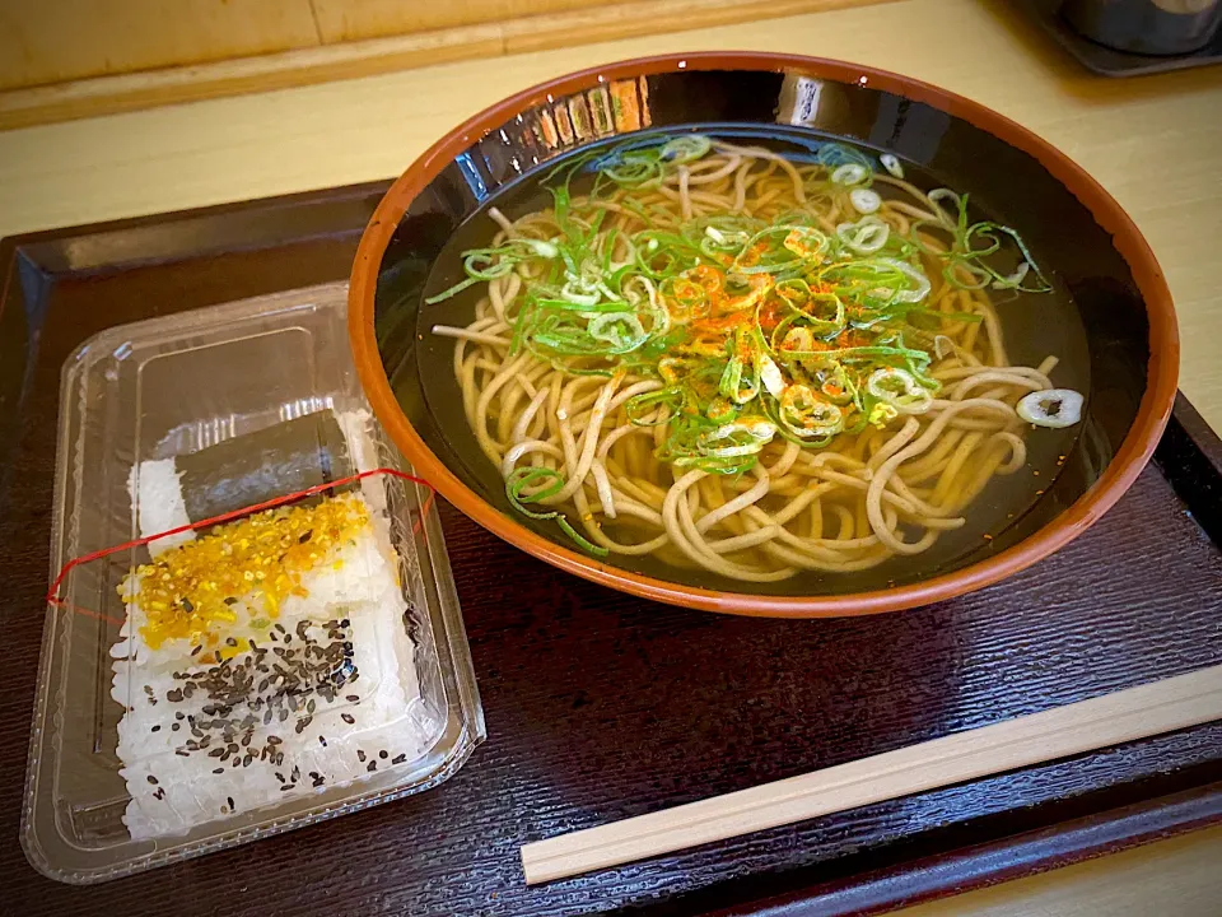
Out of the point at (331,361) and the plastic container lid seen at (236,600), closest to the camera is the plastic container lid seen at (236,600).
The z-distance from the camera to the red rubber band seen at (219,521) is 11.1 inches.
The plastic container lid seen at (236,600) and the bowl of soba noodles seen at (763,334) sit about 6.1 inches from each other.
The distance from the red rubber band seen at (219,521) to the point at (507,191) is 5.0 inches.
